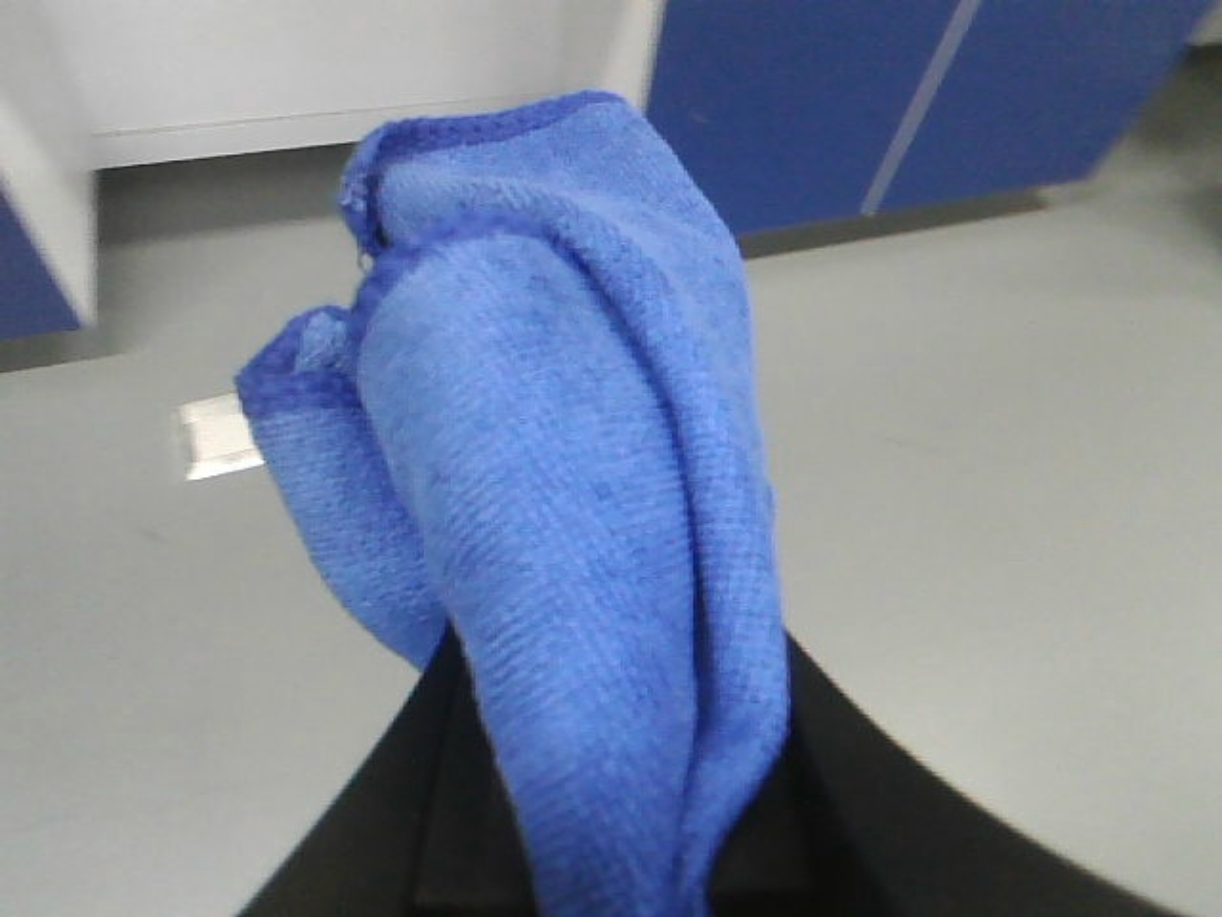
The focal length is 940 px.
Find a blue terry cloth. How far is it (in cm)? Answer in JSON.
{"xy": [556, 514], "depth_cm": 9.9}
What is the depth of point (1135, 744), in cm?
110.2
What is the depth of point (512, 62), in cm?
144.8
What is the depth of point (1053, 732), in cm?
109.7
